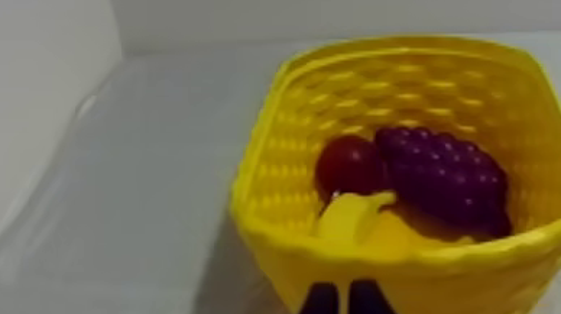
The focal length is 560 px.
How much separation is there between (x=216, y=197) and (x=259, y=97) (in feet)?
0.528

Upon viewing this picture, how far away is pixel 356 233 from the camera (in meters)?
0.355

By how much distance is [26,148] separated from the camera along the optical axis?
53.5cm

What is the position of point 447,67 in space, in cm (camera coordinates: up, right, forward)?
(6.8, 12.5, 40.6)

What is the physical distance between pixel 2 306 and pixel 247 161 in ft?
0.827

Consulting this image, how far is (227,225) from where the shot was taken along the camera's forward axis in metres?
0.431

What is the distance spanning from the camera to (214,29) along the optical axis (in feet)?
2.350

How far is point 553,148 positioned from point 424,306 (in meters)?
0.146

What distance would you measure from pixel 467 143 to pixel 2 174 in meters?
0.417

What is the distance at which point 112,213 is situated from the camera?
1.556 ft

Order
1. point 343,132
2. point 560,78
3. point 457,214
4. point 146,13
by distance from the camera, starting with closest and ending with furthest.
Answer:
point 457,214
point 343,132
point 560,78
point 146,13

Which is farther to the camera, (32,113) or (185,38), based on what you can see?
(185,38)

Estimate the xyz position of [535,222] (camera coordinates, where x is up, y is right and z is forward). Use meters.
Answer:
(-0.042, 0.162, 0.329)

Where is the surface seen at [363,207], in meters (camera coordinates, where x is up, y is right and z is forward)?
(-0.034, 0.056, 0.374)

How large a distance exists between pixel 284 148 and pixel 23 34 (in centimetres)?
33.5

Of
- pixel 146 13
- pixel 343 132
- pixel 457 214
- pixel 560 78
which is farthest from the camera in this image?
pixel 146 13

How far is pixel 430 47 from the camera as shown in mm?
406

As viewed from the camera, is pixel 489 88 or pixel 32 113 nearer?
pixel 489 88

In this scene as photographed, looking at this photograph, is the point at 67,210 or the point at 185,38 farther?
the point at 185,38

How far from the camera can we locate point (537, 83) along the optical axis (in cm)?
34.2

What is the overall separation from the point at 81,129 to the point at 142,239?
233mm

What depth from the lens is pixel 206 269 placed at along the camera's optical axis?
395 mm

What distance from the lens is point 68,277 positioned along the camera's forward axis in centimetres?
41.6
